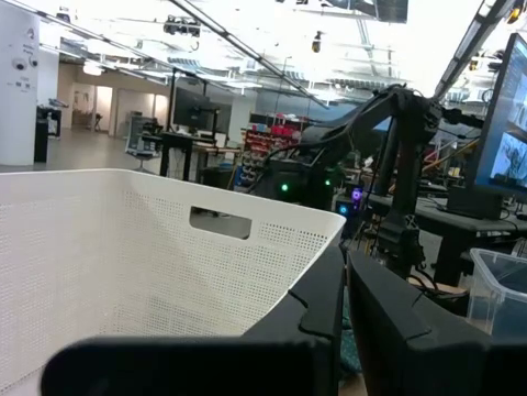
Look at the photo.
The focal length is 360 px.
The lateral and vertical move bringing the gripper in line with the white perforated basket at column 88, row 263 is 26.2 cm to the left and 14.4 cm down.
